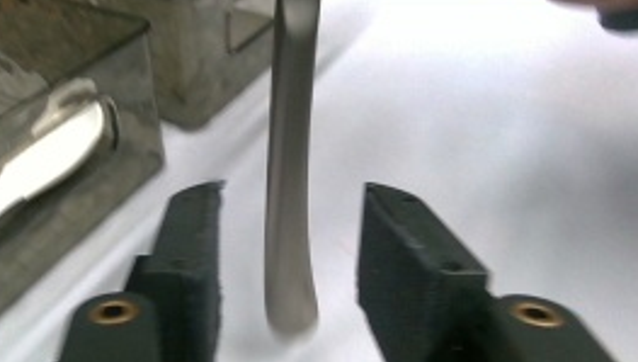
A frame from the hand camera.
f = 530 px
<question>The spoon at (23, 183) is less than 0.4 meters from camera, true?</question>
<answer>yes</answer>
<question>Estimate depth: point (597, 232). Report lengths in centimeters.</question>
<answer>25.7 centimeters</answer>
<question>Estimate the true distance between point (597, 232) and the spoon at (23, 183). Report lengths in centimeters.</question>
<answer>24.7 centimeters</answer>
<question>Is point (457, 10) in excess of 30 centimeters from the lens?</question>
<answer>yes</answer>
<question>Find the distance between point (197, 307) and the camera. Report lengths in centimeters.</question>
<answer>7.5 centimeters</answer>
